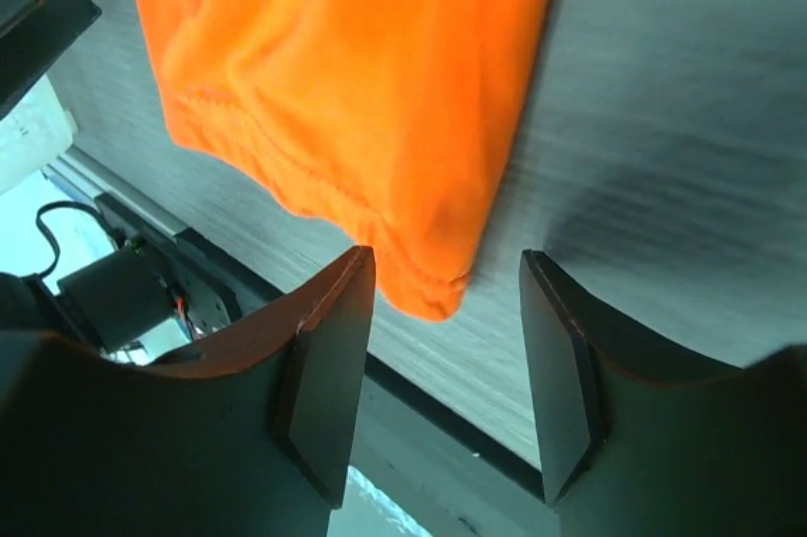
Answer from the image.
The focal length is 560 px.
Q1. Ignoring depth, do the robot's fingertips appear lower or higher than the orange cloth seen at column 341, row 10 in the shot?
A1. lower

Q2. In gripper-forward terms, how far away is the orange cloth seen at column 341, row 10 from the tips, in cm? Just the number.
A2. 4.3

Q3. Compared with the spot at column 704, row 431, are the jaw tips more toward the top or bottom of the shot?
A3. top

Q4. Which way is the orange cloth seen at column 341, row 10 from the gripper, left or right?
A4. left

